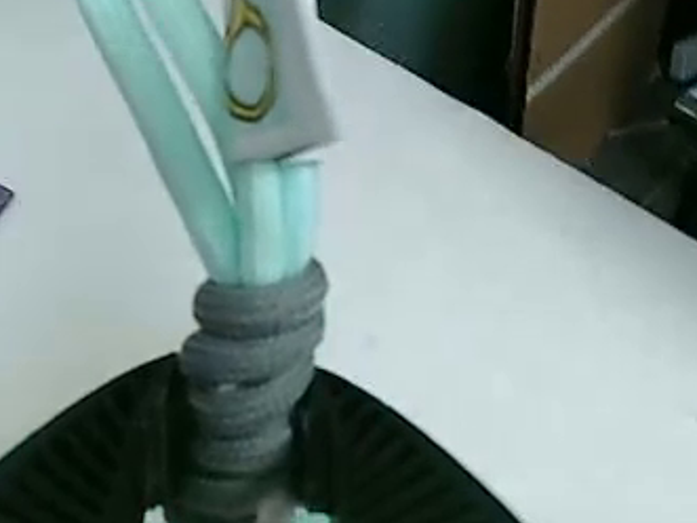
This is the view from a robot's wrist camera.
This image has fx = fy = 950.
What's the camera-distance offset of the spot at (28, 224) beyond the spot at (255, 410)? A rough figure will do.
It's 388 mm deeper.
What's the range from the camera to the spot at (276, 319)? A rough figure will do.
About 124 mm.
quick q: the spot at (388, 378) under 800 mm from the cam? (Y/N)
Y
